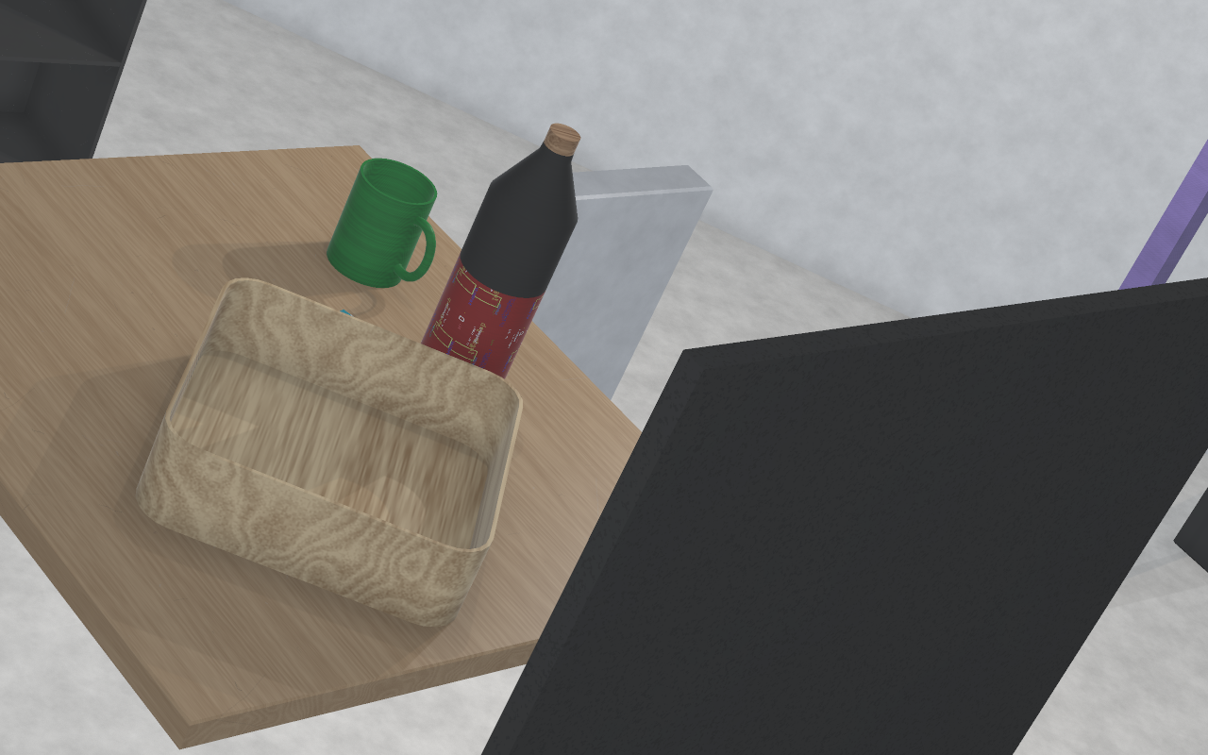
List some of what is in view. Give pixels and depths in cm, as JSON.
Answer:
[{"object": "bin", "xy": [340, 444], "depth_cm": 241.3}]

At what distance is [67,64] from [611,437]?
52.54 inches

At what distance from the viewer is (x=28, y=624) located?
348.4cm

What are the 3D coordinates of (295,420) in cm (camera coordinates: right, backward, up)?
(-28.3, -241.7, -3.9)

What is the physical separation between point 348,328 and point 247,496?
0.297 m

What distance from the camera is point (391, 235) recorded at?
103.91 inches

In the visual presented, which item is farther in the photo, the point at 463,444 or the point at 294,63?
the point at 294,63

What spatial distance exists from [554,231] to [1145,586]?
2.607 metres

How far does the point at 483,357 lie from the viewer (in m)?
2.479

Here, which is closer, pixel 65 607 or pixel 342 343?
pixel 342 343

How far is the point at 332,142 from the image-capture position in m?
4.916

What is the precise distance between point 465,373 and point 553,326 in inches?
53.91

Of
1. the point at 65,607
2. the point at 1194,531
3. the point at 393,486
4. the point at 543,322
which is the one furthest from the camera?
the point at 1194,531

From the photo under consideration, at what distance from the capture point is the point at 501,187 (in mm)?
2417

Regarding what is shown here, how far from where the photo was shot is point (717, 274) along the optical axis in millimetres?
5096

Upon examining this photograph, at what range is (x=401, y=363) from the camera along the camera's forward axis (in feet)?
8.068

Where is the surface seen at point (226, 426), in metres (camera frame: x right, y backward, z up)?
(-0.339, -2.367, -0.044)

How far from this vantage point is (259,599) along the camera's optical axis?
7.175 ft
